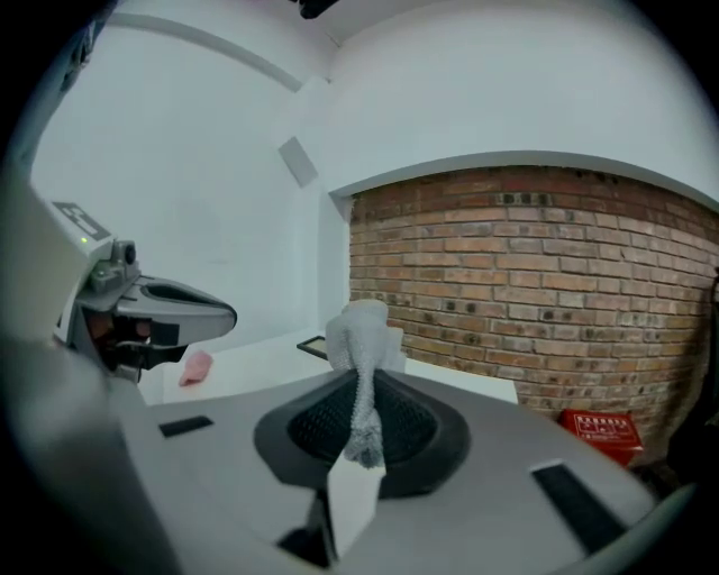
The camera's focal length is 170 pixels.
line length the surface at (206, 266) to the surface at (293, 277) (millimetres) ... 397
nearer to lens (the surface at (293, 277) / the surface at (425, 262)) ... surface at (425, 262)
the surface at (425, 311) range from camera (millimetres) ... 677
